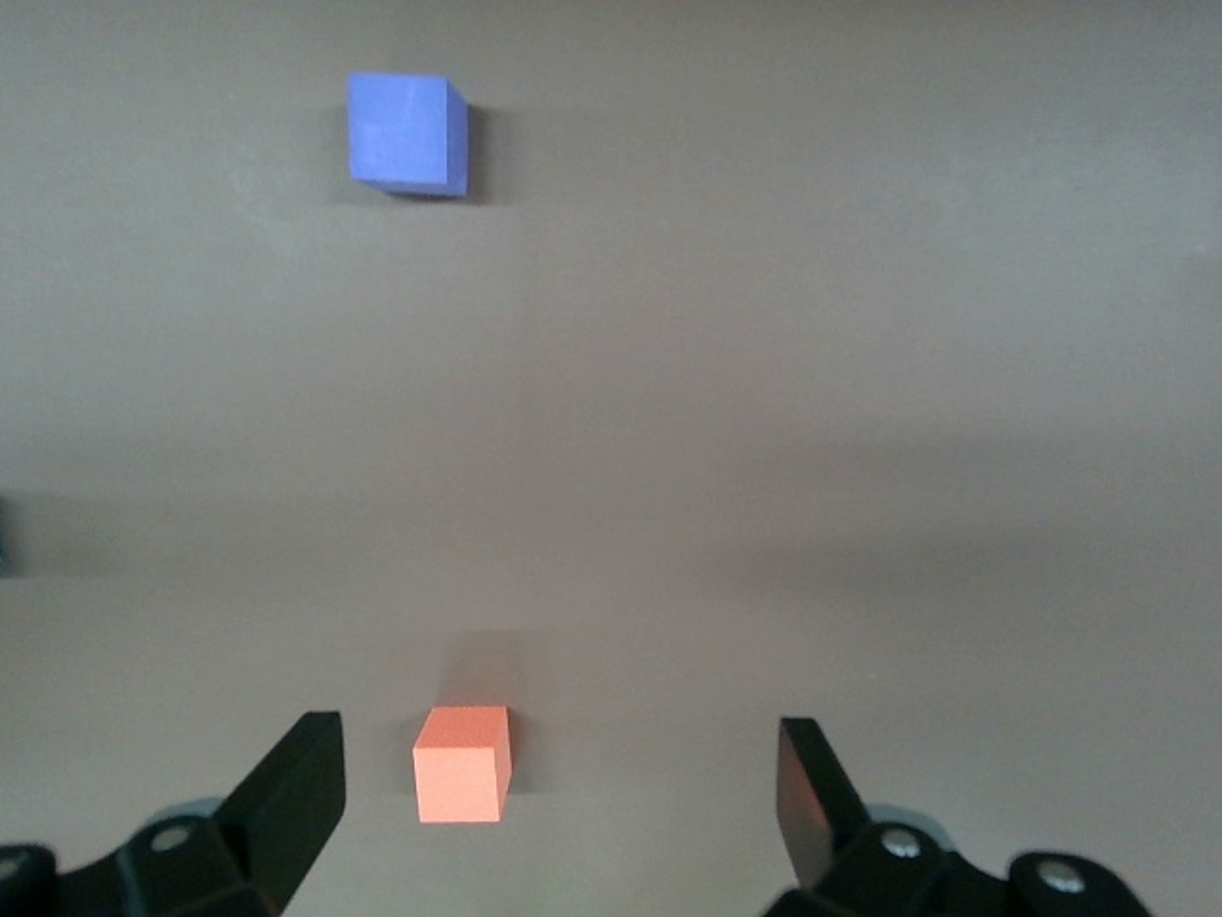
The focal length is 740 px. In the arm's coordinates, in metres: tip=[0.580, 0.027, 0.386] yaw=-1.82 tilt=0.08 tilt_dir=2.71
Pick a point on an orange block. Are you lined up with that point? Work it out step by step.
Orange block: at (461, 753)
Spot straight below the gripper: (603, 438)
Gap right in the image ≈ -0.107 m
Gap up in the image ≈ -0.226 m
Image right, in the arm's axes = (cos(yaw), sin(yaw)) = (cos(-1.82), sin(-1.82)) = (-0.247, -0.969)
Image up, in the arm's axes = (-sin(yaw), cos(yaw)) = (0.969, -0.247)
Move = gap right × image right + gap up × image up = -0.107 × (-0.247, -0.969) + (-0.226) × (0.969, -0.247) = (-0.193, 0.160) m
Target = tip + move = (0.580, 0.027) + (-0.193, 0.160) = (0.387, 0.187) m
Distance to move = √((-0.193)² + 0.160²) = 0.251 m
Lined up (within 0.02 m)? 0.251 ≥ 0.02, so no
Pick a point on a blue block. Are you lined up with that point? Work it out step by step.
Blue block: at (405, 115)
Spot straight below the gripper: (603, 438)
Gap right in the image ≈ -0.114 m
Gap up in the image ≈ 0.209 m
Image right, in the arm's axes = (cos(yaw), sin(yaw)) = (cos(-1.82), sin(-1.82)) = (-0.247, -0.969)
Image up, in the arm's axes = (-sin(yaw), cos(yaw)) = (0.969, -0.247)
Move = gap right × image right + gap up × image up = -0.114 × (-0.247, -0.969) + 0.209 × (0.969, -0.247) = (0.231, 0.059) m
Target = tip + move = (0.580, 0.027) + (0.231, 0.059) = (0.811, 0.086) m
Distance to move = √(0.231² + 0.059²) = 0.238 m
Lined up (within 0.02 m)? 0.238 ≥ 0.02, so no
